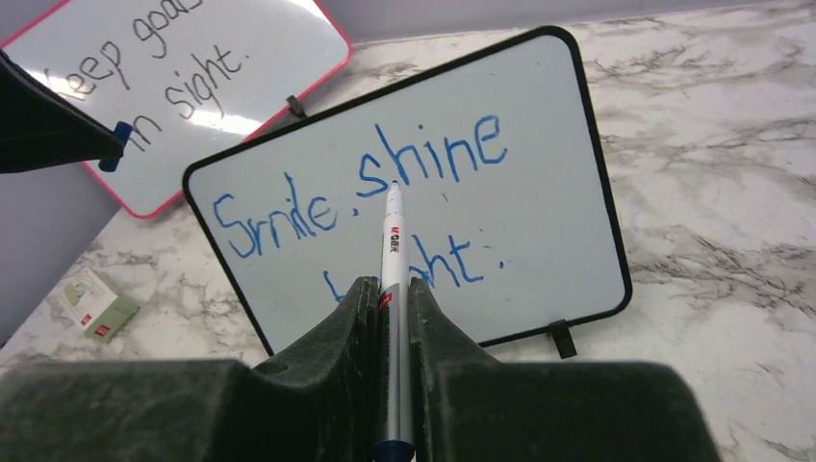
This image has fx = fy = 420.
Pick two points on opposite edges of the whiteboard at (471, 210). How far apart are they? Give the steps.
Actual size: about 29.4 cm
Edge pixels: (242, 300), (603, 160)
Size in the image = sqrt((603 - 242)^2 + (300 - 160)^2) = 387 px
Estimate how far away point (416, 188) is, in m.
0.297
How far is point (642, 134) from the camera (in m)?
0.433
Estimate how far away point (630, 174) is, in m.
0.409
